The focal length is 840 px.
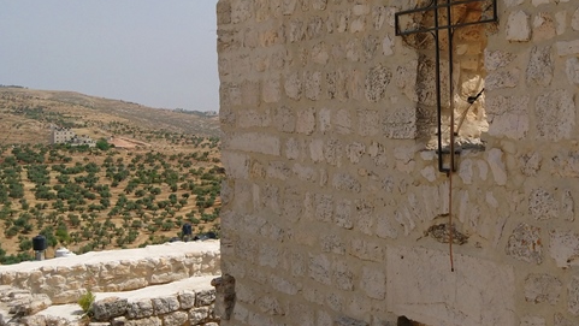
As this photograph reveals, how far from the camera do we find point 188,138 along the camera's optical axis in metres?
54.2

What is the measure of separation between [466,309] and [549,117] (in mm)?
1189

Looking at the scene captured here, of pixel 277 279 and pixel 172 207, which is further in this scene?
pixel 172 207

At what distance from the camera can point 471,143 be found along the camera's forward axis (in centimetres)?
452

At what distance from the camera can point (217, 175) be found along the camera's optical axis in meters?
34.5

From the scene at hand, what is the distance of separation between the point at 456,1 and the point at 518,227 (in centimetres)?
125

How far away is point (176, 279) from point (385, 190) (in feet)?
20.5

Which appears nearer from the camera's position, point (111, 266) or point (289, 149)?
point (289, 149)

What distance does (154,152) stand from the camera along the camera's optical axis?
138 feet

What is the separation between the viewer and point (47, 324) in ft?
26.7

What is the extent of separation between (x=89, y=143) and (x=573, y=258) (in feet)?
141

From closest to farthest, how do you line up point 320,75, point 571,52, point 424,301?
point 571,52, point 424,301, point 320,75

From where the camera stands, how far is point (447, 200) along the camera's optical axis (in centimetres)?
452

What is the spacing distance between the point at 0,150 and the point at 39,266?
31.2 meters

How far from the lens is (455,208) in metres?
4.47

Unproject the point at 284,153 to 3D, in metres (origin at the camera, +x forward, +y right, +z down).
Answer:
(6.07, -0.02, -0.07)

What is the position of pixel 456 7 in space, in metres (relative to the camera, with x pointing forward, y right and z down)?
(4.49, 0.91, -0.85)

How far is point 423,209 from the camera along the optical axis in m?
4.70

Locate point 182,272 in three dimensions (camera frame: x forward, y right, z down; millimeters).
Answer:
(10806, -1273, 1341)

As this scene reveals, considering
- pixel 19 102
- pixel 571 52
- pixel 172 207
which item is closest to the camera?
pixel 571 52

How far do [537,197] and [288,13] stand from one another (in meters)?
2.64

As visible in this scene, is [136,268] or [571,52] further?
[136,268]

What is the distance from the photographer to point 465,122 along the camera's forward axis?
188 inches
